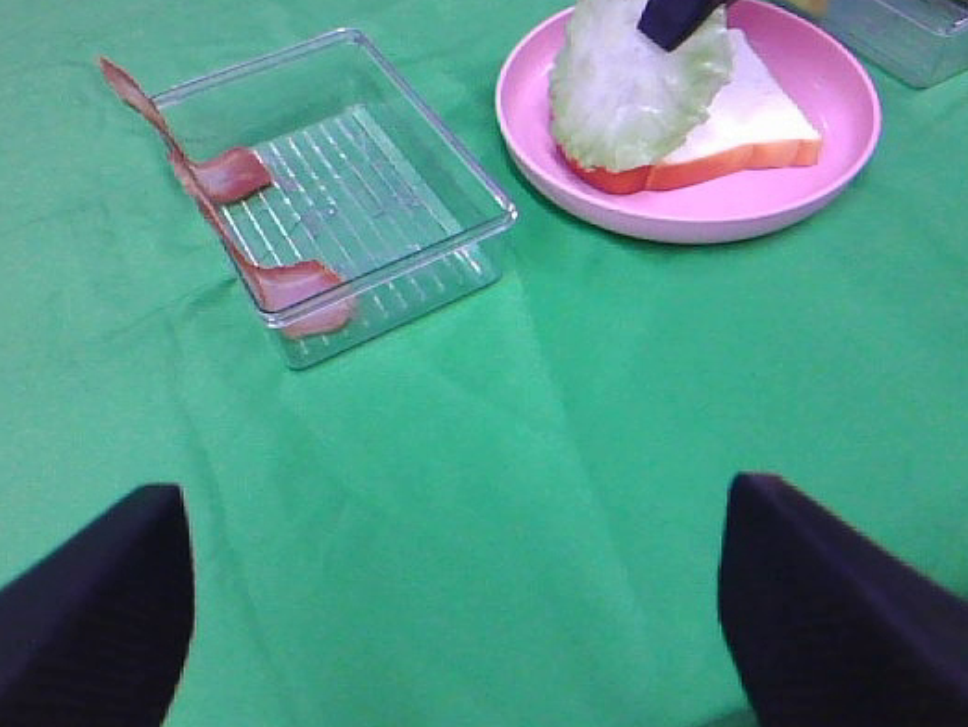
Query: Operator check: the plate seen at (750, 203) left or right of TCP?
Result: Right.
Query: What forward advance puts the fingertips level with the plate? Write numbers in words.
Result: Three hundred eighty millimetres.
